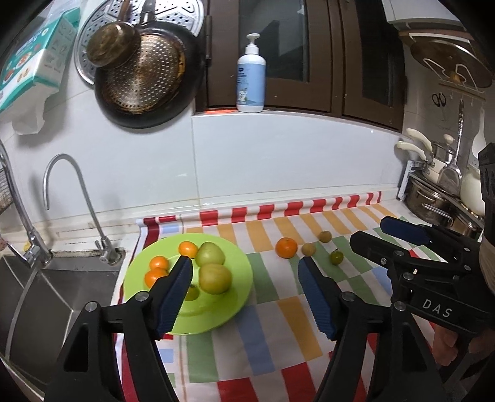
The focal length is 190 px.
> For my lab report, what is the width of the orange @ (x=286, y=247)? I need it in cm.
4.1 cm
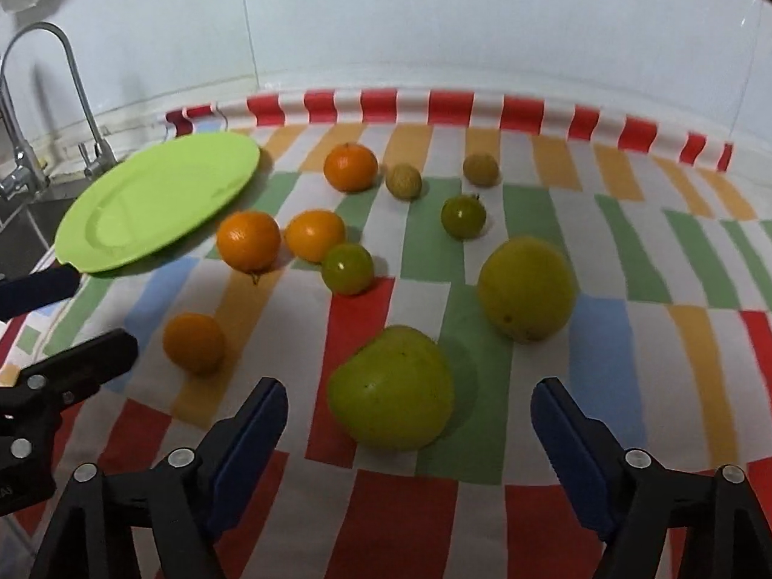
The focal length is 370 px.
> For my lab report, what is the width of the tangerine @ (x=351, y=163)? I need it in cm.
4.2 cm
